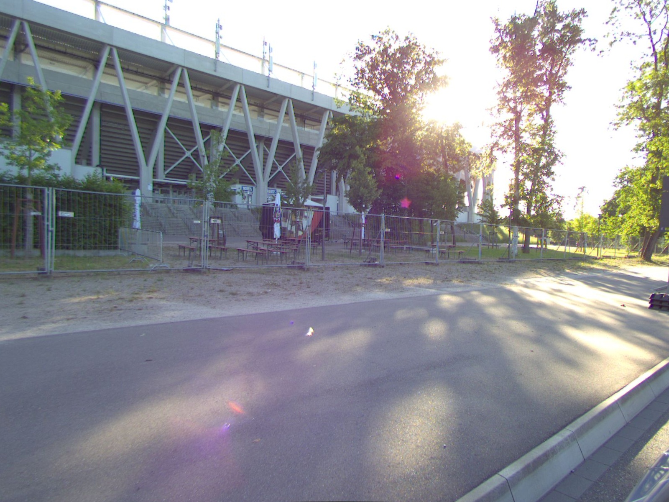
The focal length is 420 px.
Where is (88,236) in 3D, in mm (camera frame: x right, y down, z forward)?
(-8845, -514, 15125)

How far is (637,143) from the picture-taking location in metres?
33.5

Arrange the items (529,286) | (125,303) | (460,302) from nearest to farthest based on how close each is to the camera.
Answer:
1. (125,303)
2. (460,302)
3. (529,286)

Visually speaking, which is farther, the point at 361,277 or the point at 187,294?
the point at 361,277

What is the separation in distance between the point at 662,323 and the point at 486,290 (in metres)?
3.95

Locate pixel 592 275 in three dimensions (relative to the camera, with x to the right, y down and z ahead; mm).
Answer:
(10115, 945, 16083)

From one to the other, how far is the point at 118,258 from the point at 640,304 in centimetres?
1481

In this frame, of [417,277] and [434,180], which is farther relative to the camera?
[434,180]

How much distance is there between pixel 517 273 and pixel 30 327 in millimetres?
14708

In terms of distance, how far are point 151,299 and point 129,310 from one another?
962mm

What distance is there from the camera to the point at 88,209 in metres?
15.1

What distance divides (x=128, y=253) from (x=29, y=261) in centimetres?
390

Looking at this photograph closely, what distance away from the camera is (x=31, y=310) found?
20.3 feet

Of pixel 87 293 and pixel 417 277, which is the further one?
pixel 417 277

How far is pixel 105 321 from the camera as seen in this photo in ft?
19.0

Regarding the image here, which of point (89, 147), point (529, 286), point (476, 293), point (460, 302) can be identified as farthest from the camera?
point (89, 147)

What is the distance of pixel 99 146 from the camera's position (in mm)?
60826

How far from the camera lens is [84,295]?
744 cm

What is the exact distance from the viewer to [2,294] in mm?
7184

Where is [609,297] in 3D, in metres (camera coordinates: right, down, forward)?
(6.95, 1.13, 10.35)

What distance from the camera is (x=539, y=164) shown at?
3342 cm

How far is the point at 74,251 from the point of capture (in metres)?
14.6

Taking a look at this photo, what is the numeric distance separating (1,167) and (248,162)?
195ft
